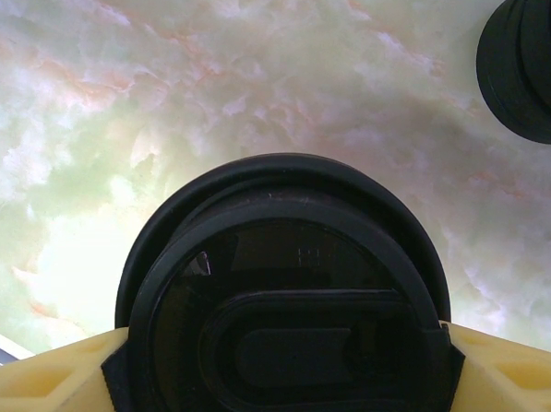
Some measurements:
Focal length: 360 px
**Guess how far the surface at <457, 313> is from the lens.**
20.5 centimetres

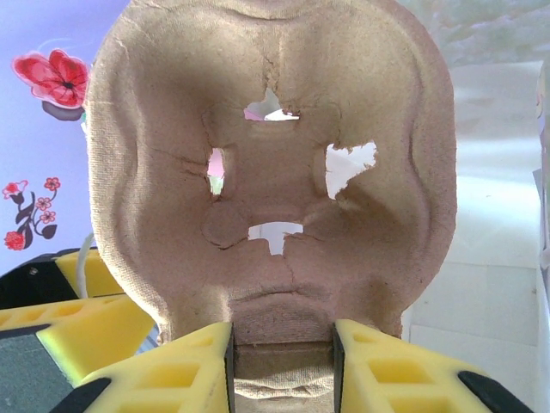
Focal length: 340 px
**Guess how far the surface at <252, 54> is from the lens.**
9.8 centimetres

